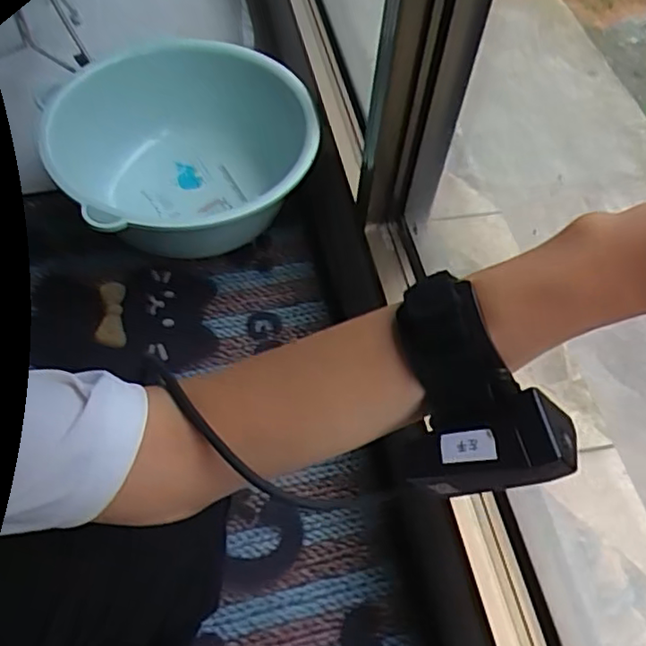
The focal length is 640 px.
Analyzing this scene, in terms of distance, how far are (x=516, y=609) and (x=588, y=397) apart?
0.745 ft

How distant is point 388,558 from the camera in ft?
2.21

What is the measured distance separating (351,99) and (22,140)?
0.43 m

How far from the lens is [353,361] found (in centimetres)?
29.6

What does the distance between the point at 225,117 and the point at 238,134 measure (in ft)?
0.10

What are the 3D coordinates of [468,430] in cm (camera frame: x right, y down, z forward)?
(6.0, 4.4, 26.2)

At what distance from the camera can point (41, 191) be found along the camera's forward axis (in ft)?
2.86

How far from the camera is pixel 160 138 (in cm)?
93.6

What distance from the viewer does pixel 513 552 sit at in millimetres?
518

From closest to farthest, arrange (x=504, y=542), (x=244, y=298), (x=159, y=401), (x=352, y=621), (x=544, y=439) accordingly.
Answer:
(x=544, y=439) < (x=159, y=401) < (x=504, y=542) < (x=352, y=621) < (x=244, y=298)

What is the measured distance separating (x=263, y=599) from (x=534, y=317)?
0.50m

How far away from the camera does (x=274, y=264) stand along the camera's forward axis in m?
0.88

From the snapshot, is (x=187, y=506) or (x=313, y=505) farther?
(x=313, y=505)

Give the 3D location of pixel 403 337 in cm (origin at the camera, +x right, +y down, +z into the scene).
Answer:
(3.5, 0.7, 28.2)

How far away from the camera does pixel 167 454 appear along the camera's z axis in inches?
11.62

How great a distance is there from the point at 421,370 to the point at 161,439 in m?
0.12

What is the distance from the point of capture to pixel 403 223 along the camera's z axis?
69.4 cm

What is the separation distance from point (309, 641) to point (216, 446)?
0.42 meters

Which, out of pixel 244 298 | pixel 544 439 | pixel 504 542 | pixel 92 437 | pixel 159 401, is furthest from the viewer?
pixel 244 298

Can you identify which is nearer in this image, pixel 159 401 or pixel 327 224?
pixel 159 401

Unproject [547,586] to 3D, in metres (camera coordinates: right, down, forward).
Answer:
(0.191, 0.225, 0.544)

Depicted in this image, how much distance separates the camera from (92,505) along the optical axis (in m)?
0.29

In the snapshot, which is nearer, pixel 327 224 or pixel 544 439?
pixel 544 439
